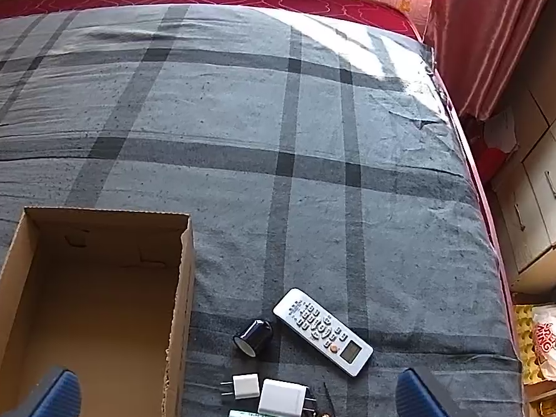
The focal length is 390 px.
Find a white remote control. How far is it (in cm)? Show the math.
Position in the image: (322, 332)
Edge pixels: (282, 298), (365, 364)
Apparent size = sqrt((365 - 282)**2 + (364 - 298)**2) = 106 px
Real size ~ 13.7 cm
Distance = focal length * real size / apparent size = 390 * 13.7 / 106 = 50.4 cm
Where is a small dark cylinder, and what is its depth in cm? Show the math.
Position in the image: (253, 337)
Edge pixels: (240, 351), (271, 323)
Apparent size = sqrt((271 - 240)**2 + (351 - 323)**2) = 42 px
Real size ~ 5.0 cm
Distance = focal length * real size / apparent size = 390 * 5.0 / 42 = 46.4 cm
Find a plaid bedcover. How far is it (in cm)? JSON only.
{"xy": [248, 125], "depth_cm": 66.4}
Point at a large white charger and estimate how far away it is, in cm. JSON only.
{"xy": [283, 399], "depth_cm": 42.0}
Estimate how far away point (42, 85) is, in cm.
71.2
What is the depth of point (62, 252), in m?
0.494
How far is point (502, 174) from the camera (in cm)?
121.9
